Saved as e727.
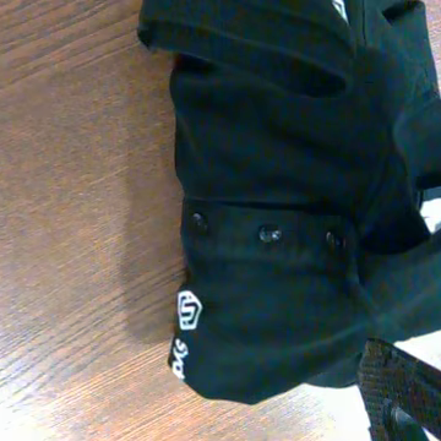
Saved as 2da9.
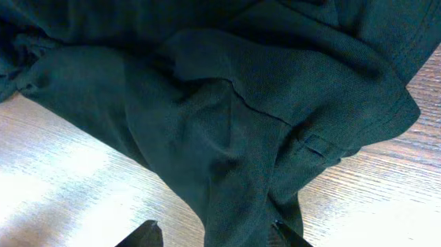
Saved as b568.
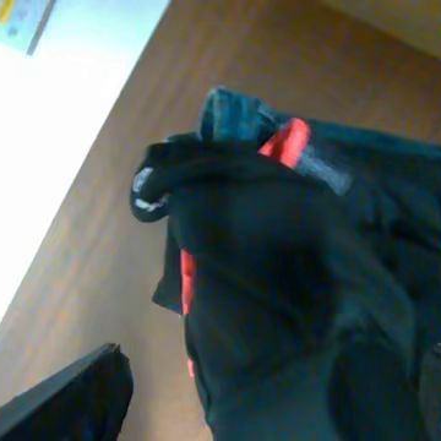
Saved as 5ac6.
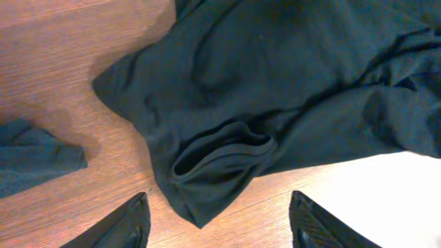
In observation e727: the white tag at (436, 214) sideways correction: right: 178 mm
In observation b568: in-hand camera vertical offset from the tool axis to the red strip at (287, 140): up: 12 mm
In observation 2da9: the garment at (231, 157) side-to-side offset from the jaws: right: 13 mm
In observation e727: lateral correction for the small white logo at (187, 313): right: 11 mm
